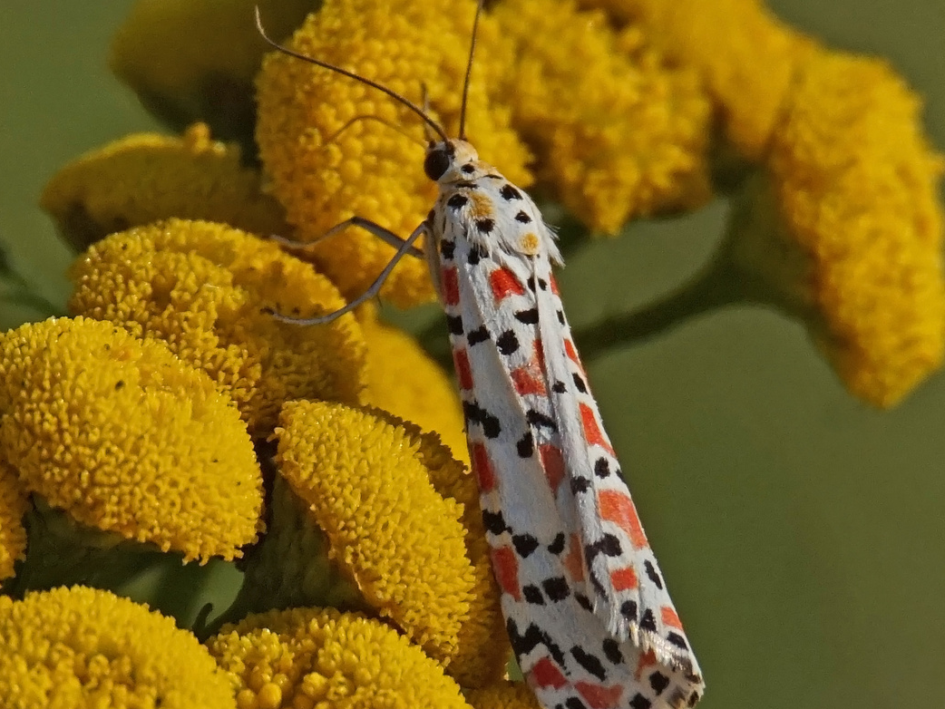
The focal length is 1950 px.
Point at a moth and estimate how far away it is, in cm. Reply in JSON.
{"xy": [537, 451], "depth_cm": 5.4}
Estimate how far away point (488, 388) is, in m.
0.06
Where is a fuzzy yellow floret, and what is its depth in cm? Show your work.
Location: (869, 222)
Opposite edges: (833, 52), (901, 395)
Apparent size = √((901 − 833)² + (395 − 52)²) = 350 px
Real size ≈ 1.2 cm
Depth = focal length × real size / apparent size = 1950 × 1.2 / 350 = 6.7 cm
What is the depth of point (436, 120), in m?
0.06
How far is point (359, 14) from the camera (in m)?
0.06
